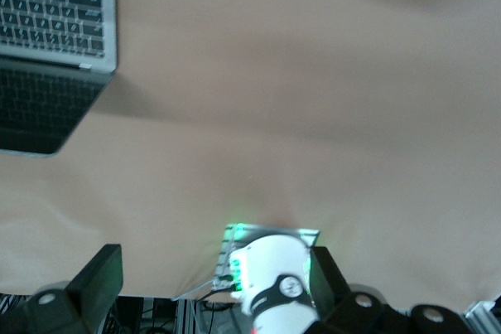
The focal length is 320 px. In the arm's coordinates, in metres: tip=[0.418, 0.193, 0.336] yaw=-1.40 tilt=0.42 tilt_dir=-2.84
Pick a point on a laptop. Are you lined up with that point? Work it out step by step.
Laptop: pixel (38, 28)
Going straight down, the gripper lands at: (215, 57)
Error right in the image ≈ -0.227 m
Error up in the image ≈ 0.048 m
Image right, in the arm's axes = (cos(yaw), sin(yaw)) = (cos(-1.40), sin(-1.40)) = (0.170, -0.985)
Image up, in the arm's axes = (-sin(yaw), cos(yaw)) = (0.985, 0.170)
Move = error right · image right + error up · image up = -0.227 · (0.170, -0.985) + 0.048 · (0.985, 0.170) = (0.009, 0.232) m
New position = tip + move = (0.418, 0.193) + (0.009, 0.232) = (0.427, 0.425) m
Length of the move = √(0.009² + 0.232²) = 0.232 m
Lined up (within 0.02 m)? 0.232 ≥ 0.02, so no
